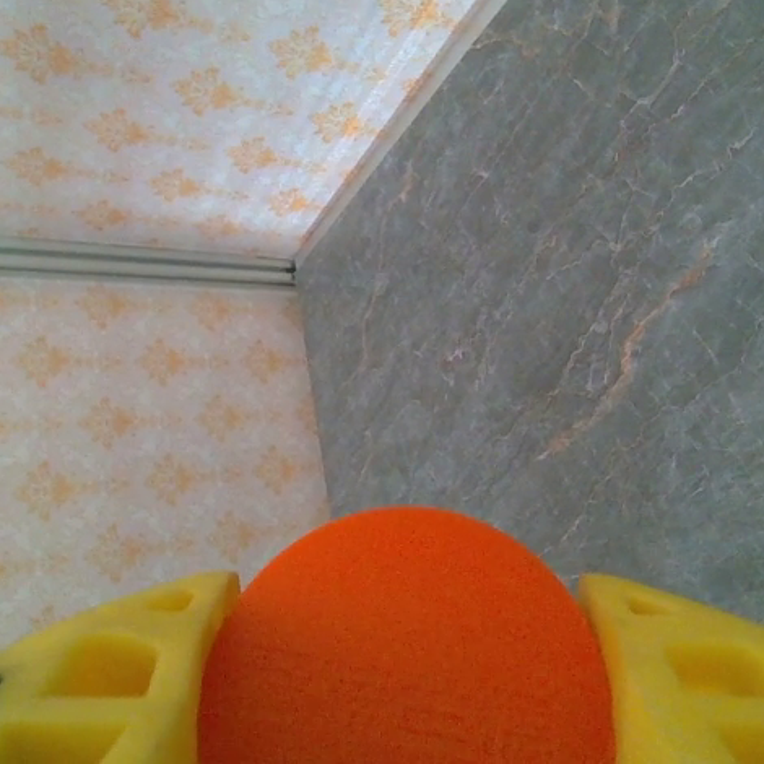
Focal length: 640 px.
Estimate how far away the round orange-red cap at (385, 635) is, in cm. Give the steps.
True span ≈ 4.3 cm
Opposite edges: (218, 635), (594, 635)
Span in pixels = 594 − 218 = 376 px
Depth = focal length × true span / span in pixels = 640 × 4.3 / 376 = 7.3 cm
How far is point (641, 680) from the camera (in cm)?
6.3
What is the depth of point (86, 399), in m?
0.703
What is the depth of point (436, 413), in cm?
53.6
